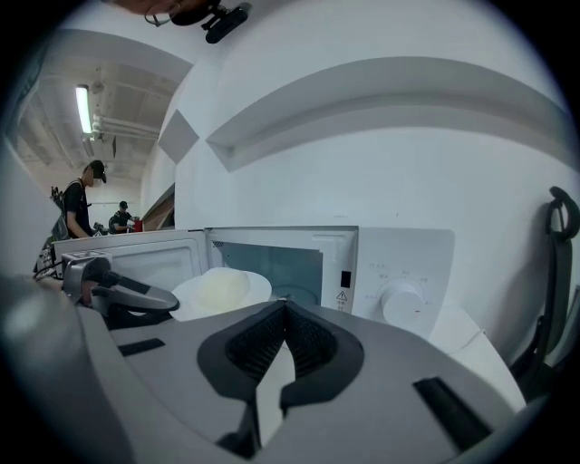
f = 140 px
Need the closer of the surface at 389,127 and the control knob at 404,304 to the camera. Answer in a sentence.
Between the surface at 389,127 and the control knob at 404,304, the one that comes first in depth is the control knob at 404,304.
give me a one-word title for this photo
microwave
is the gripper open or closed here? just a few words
it looks mostly closed
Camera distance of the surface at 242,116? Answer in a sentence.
The camera sees the surface at 242,116 at a depth of 45.9 centimeters.
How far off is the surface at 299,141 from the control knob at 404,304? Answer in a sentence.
Taking depth into account, the control knob at 404,304 and the surface at 299,141 are 58.6 centimeters apart.
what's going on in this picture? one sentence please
a fisheye view from a gripper shows an open white microwave with a white plate holding something pale in front of it, and people in dark clothes and caps in the background.
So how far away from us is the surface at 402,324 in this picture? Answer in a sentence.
Seen from the camera, the surface at 402,324 lies at a depth of 9.6 centimeters.
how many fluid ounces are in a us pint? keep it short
16 fluid ounces
